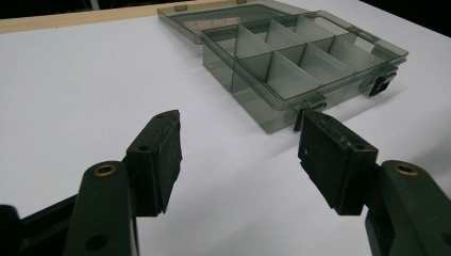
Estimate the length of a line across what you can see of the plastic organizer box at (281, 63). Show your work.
True size: about 21.5 cm
Edges: (214, 74), (394, 45)
Size in pixels = sqrt((394 - 214)^2 + (74 - 45)^2) = 182 px
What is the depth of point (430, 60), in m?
0.35
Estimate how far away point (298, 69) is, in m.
0.21
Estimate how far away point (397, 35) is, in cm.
40.1
